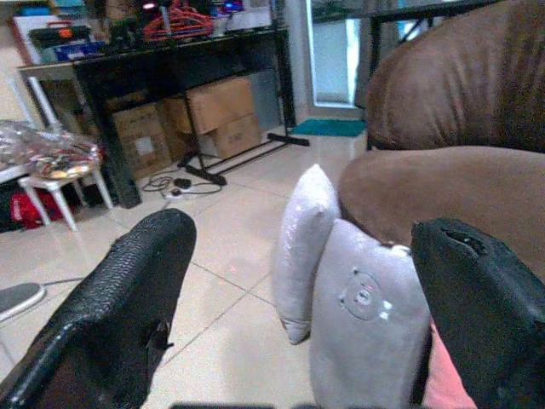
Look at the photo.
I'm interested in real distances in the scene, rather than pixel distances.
| distance the spot at pixel column 32, row 170 to the spot at pixel column 419, row 188 | 155.5 cm |
| the spot at pixel column 452, row 265 to the spot at pixel column 444, row 316 dist | 1.5 cm |
| distance camera to the spot at pixel column 416, row 48 | 90.5 cm |
